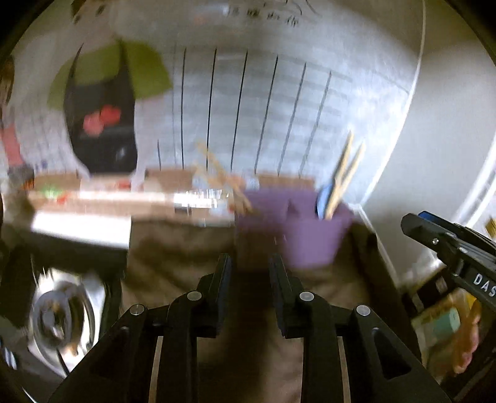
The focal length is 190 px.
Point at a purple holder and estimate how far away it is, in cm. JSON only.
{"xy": [288, 228], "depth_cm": 25.0}
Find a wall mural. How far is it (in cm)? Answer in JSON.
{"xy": [109, 87], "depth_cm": 17.9}
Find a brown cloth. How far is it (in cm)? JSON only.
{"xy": [250, 364], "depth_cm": 19.5}
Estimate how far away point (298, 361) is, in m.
0.200
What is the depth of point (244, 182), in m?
0.328
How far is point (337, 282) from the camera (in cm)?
29.6
